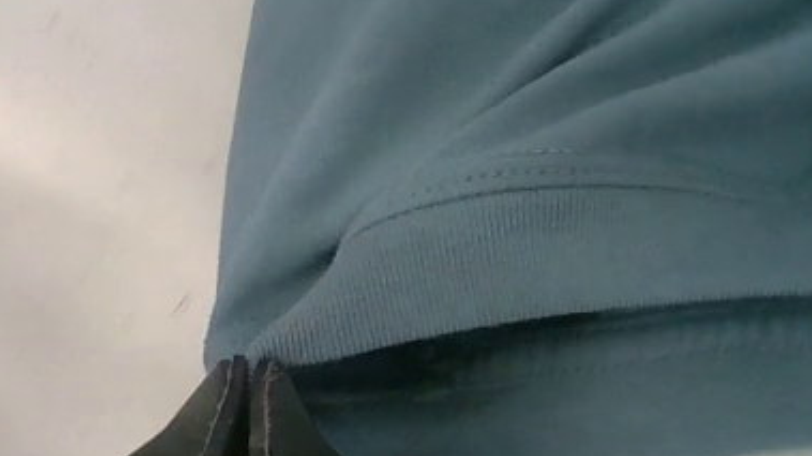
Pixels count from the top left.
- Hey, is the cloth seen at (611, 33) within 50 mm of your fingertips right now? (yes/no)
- no
